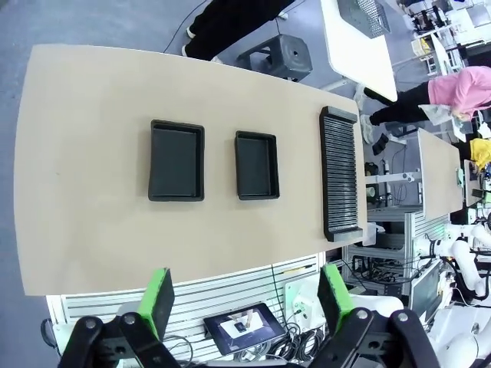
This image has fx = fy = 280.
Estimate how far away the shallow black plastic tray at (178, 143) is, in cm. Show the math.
Physical size ~ 13.0 cm
Edges: (151, 160), (204, 161)
Size in pixels = sqrt((204 - 151)**2 + (161 - 160)**2) = 53 px
Distance from the camera = focal length * physical size / size in pixels = 280 * 13.0 / 53 = 68.7 cm
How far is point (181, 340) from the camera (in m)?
0.780
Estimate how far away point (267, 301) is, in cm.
96.1
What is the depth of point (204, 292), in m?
0.836
